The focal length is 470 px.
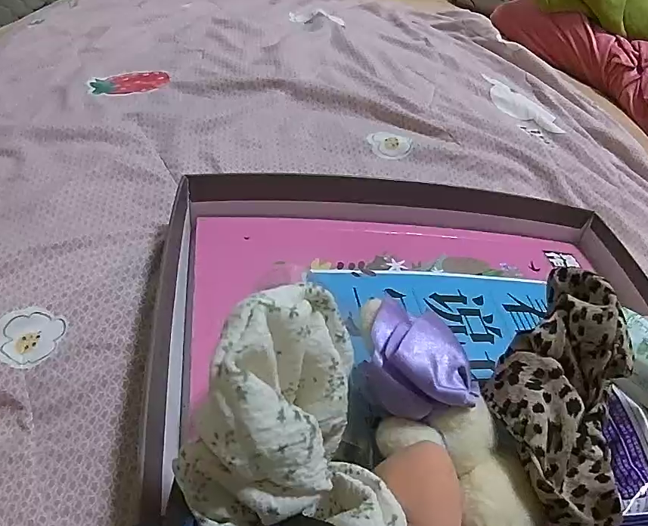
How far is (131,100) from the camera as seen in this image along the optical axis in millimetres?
363

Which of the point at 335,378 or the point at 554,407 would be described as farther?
the point at 554,407

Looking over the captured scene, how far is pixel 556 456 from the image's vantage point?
12.7 centimetres

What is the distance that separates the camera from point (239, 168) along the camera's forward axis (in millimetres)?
313

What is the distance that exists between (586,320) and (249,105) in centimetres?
31.5

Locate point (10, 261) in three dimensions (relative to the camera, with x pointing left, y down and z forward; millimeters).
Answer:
(165, -8, 209)

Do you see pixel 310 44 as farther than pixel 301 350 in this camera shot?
Yes

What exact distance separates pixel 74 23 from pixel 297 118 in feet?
1.342

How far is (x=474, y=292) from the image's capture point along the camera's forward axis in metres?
0.258

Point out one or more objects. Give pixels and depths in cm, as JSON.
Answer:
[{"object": "lilac satin bow", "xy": [417, 357], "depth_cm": 13.9}, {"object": "cream floral crinkle-fabric scrunchie", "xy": [281, 410], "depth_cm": 8.3}, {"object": "pale yellow plush toy", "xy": [485, 478], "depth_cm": 12.9}, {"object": "peach rounded plush", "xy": [417, 501], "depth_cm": 11.2}, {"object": "pink printed floor", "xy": [356, 239], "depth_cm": 27.6}, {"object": "leopard-print fabric scrunchie", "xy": [561, 410], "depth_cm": 13.4}]

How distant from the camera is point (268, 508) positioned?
0.083 metres

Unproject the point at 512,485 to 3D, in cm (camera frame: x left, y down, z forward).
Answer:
(-6.3, 6.6, 12.8)

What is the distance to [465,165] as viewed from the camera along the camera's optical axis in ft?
1.193

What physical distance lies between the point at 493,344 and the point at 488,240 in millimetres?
96

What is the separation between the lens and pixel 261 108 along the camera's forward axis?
0.376m

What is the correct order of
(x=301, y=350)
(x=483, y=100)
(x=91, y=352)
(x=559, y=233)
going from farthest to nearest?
(x=483, y=100) → (x=559, y=233) → (x=91, y=352) → (x=301, y=350)

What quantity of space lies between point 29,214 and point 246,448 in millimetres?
236

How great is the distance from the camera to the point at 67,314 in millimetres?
195
